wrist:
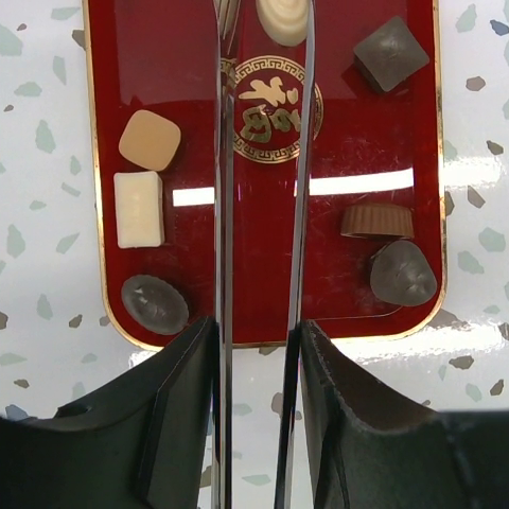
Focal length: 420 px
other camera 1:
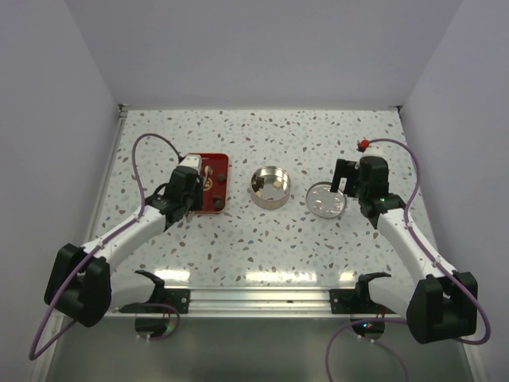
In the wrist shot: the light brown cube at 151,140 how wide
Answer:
about 2.8 centimeters
